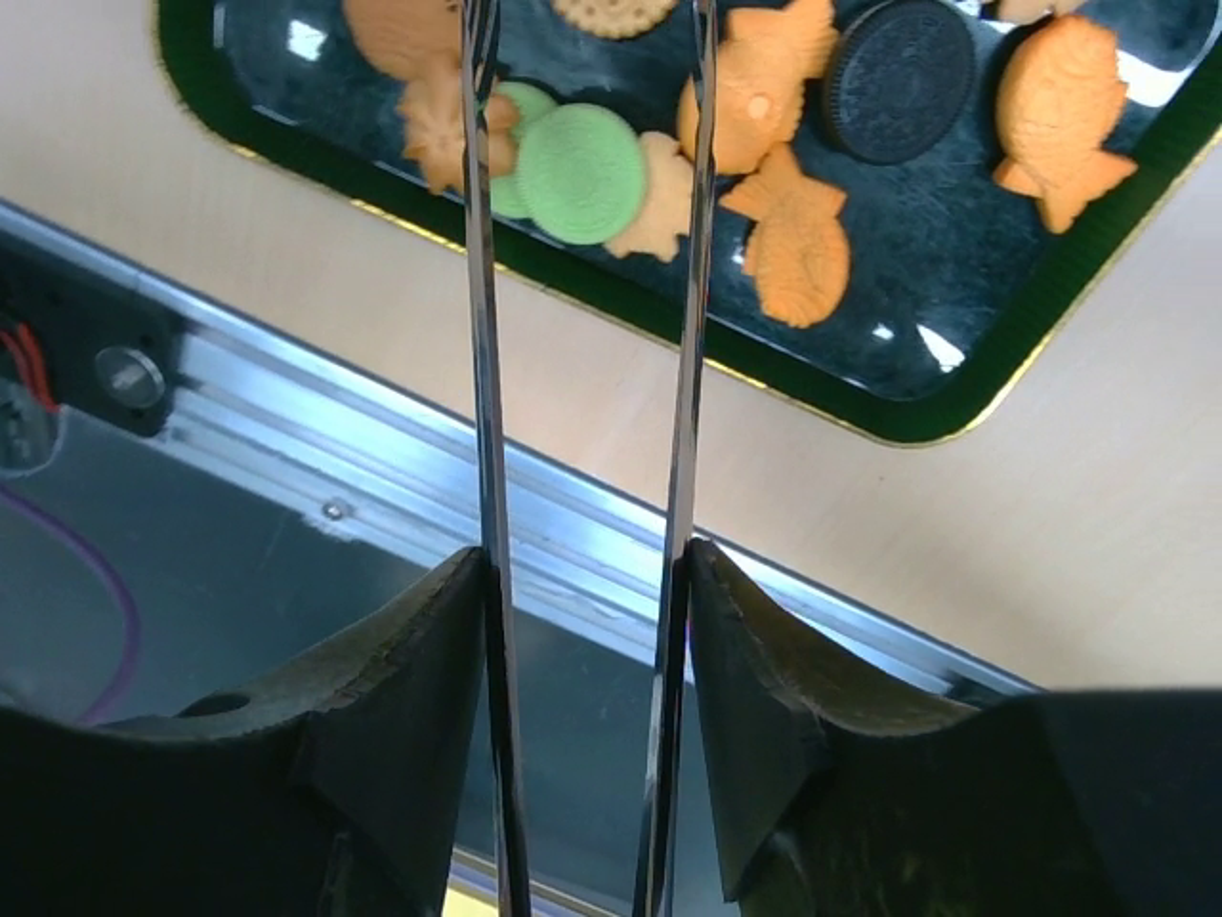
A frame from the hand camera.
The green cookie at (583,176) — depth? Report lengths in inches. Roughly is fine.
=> That's 10 inches.
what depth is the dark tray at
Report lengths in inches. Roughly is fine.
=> 11 inches or so.
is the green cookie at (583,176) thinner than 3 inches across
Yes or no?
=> yes
